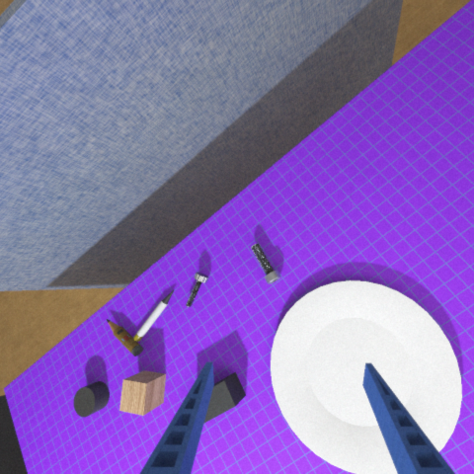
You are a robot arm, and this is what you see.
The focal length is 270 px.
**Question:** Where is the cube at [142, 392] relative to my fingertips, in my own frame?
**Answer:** left by 213 mm, then down by 243 mm, then forward by 226 mm

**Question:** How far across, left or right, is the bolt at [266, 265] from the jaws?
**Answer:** left by 19 mm

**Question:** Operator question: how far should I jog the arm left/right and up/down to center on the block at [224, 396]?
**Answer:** left by 79 mm, then down by 223 mm

